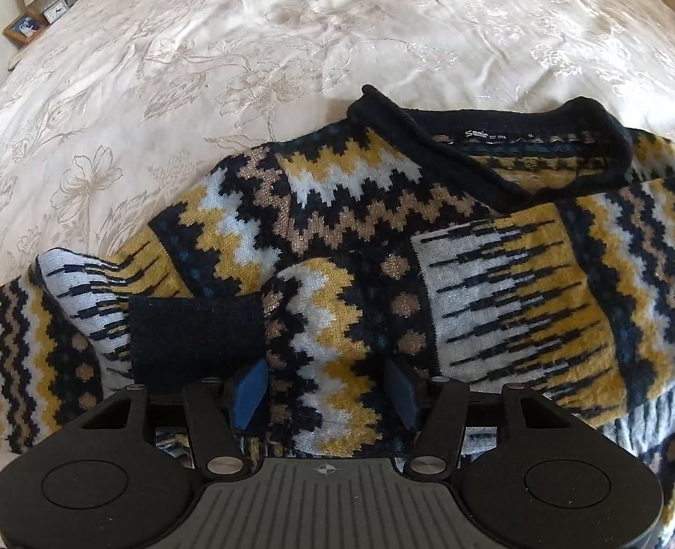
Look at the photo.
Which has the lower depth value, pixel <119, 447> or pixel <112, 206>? Pixel <119, 447> is the nearer one.
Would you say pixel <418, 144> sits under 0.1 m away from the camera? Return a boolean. false
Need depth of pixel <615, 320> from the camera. That's 0.132 m.
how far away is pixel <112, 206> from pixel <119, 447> Around 0.184 m, point to point.
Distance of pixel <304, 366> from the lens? It's roughly 0.141 m from the lens.
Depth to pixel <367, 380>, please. Estimated at 0.138 m.
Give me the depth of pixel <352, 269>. I'd say 0.157 m.
